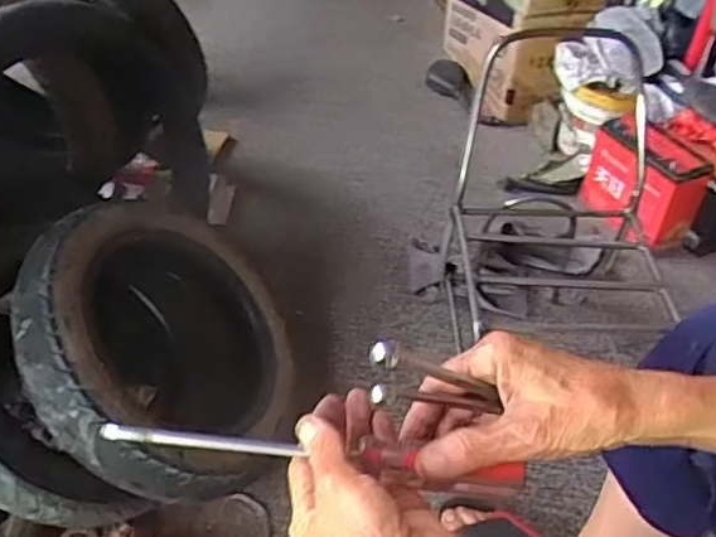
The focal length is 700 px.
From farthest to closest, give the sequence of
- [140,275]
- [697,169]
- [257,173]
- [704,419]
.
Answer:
[257,173], [697,169], [140,275], [704,419]

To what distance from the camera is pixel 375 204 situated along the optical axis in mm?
1380

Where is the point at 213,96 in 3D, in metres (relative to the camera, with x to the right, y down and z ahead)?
(-0.333, -0.397, 1.602)

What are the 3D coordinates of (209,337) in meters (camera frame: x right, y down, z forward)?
(-0.203, 0.094, 0.951)

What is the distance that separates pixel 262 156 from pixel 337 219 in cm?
23.8

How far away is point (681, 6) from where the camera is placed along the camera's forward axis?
55.97 inches

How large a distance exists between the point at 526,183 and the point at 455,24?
64.2 cm

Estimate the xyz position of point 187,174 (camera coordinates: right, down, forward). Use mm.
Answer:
(-321, -177, 1303)

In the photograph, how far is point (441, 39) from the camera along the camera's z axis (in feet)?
6.37

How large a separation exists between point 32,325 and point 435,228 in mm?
807

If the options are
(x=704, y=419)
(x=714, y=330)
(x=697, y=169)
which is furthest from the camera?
(x=697, y=169)

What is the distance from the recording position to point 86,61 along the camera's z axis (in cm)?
99.7

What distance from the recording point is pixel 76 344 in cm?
69.6

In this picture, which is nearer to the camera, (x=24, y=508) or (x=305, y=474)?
(x=305, y=474)

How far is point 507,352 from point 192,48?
2.978 feet

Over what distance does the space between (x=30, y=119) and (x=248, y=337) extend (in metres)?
0.45

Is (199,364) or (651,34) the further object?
(651,34)

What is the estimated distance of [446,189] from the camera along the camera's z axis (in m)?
1.46

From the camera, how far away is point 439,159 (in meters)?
1.50

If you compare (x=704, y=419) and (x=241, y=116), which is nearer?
(x=704, y=419)

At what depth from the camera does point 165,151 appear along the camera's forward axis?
1.26 metres

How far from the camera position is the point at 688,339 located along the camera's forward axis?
50.9cm

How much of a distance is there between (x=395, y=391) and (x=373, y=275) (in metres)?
0.83
